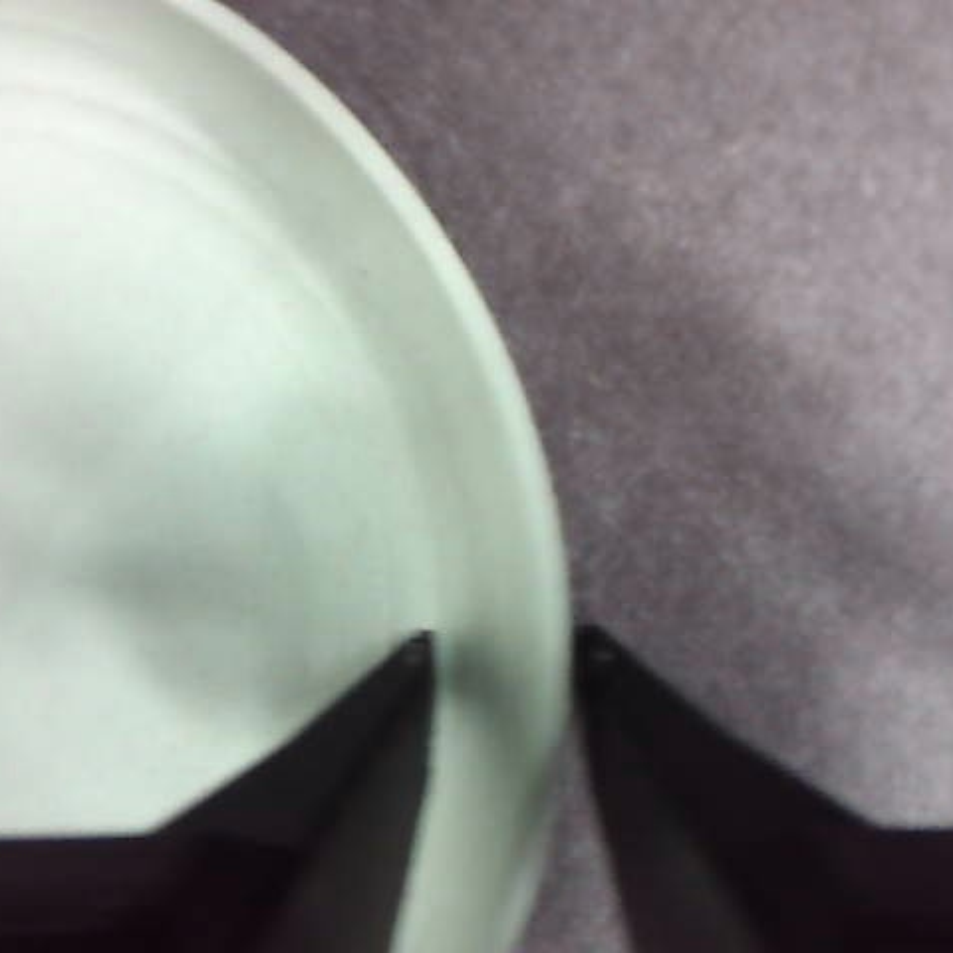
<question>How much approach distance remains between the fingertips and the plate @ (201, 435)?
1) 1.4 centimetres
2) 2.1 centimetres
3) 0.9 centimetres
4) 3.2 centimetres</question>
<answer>4)</answer>
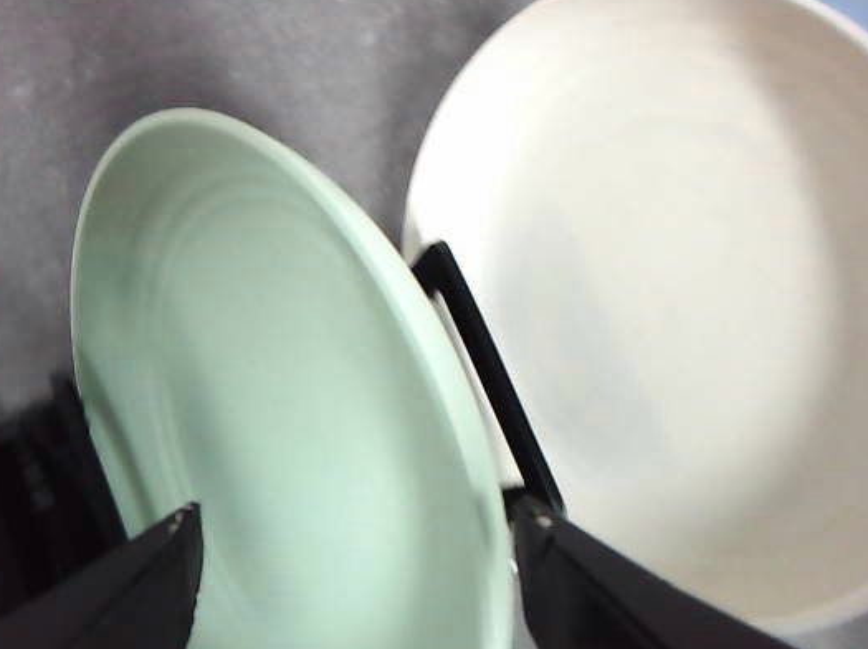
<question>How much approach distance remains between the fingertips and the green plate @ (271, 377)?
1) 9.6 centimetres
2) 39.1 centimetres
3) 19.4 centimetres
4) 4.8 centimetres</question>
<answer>1)</answer>
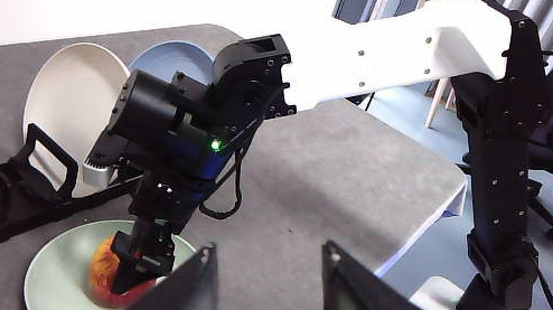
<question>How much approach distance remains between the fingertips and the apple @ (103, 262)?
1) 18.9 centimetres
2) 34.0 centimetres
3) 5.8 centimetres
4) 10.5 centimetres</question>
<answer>2)</answer>
